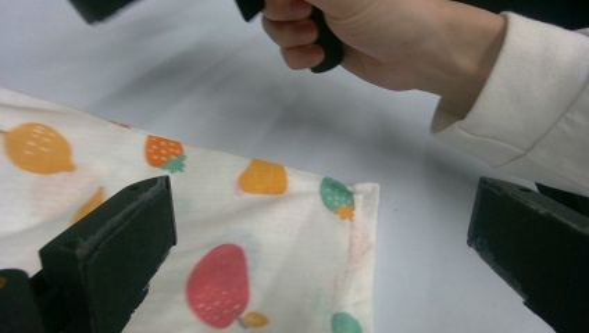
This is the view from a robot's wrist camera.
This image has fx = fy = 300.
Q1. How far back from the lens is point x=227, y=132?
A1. About 21.4 cm.

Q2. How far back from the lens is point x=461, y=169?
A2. About 25.2 cm.

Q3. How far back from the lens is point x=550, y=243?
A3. About 6.7 cm.

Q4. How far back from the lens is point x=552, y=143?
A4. About 17.5 cm.

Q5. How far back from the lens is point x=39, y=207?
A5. About 14.9 cm.

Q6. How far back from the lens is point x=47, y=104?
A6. About 18.3 cm.

